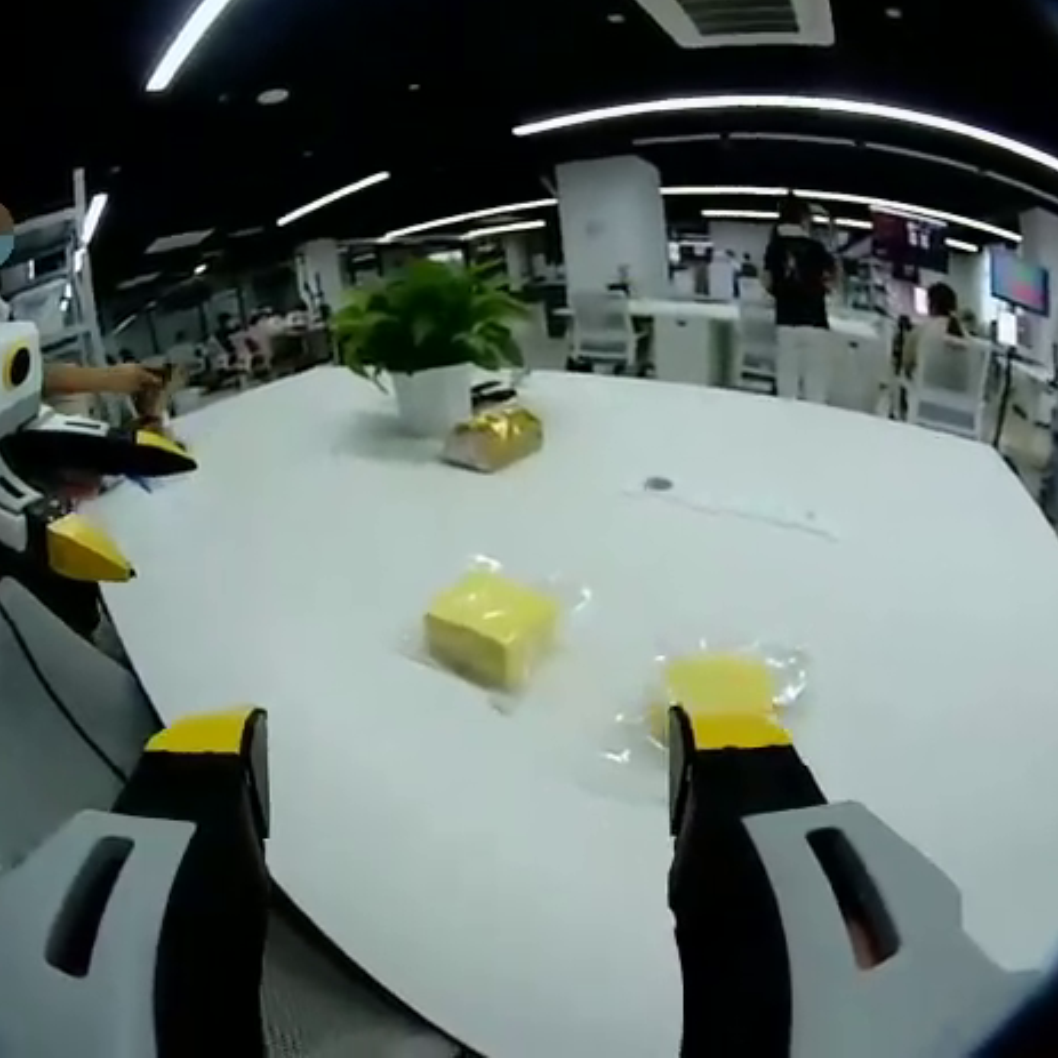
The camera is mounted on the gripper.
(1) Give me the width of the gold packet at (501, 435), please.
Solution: Roughly 3.3 inches.
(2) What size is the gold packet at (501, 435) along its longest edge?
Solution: I make the gold packet at (501, 435) about 6.2 inches.
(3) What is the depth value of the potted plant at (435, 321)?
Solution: 30.6 inches or so.
